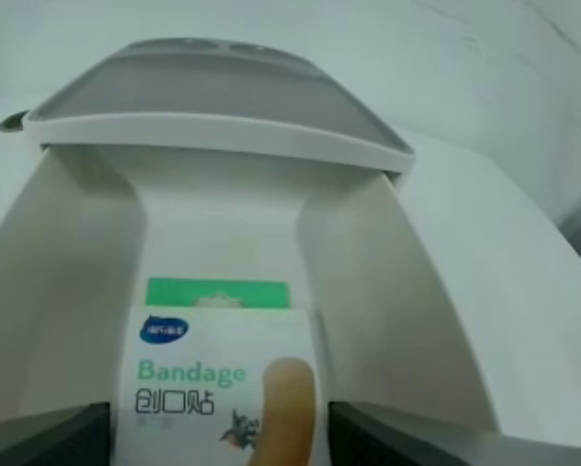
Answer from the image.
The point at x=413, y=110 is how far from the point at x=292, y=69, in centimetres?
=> Around 34.2 cm.
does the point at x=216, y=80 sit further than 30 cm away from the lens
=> No.
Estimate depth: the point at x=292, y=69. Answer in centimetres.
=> Around 24.3 cm.
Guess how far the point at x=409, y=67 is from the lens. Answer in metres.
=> Around 0.443 m.
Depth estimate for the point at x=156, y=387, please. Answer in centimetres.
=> Around 7.3 cm.
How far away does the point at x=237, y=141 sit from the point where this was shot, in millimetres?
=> Around 124 mm.
